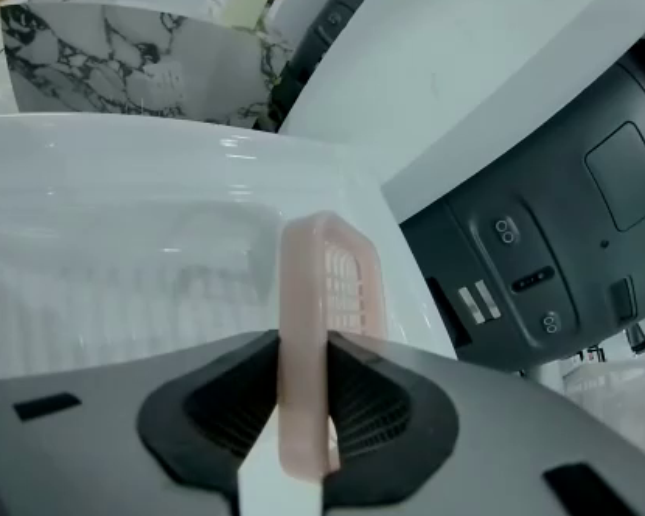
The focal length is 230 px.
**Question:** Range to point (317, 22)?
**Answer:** 22.2 inches

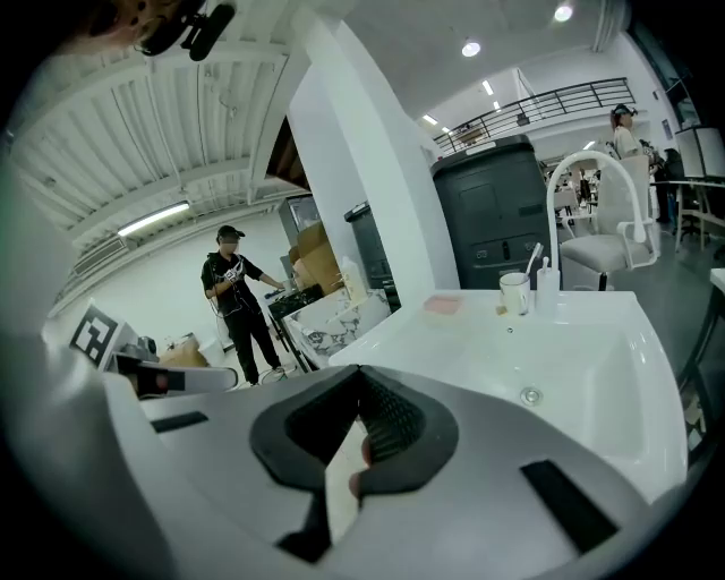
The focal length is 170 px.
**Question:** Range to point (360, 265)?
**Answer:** 57.6 inches

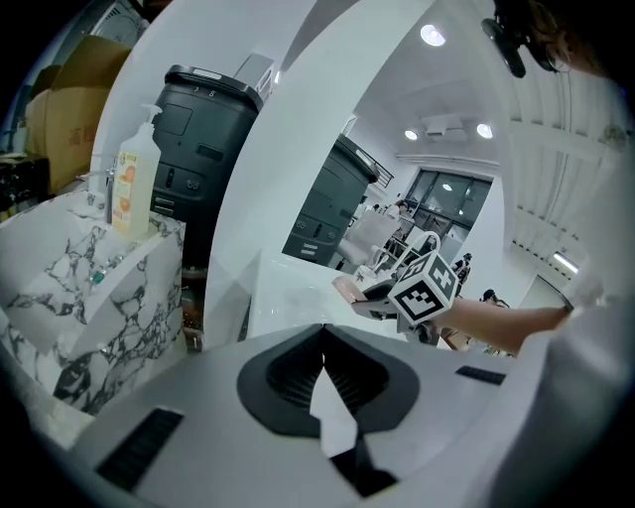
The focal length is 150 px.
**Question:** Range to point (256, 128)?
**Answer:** 11.5 inches

